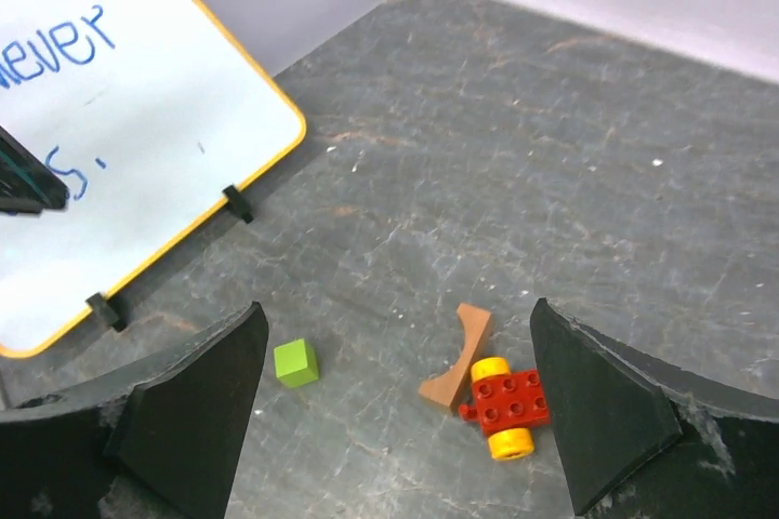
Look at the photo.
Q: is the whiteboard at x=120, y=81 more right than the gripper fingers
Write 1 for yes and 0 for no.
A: 0
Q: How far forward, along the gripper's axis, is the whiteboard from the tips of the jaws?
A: Around 33.1 cm to go.
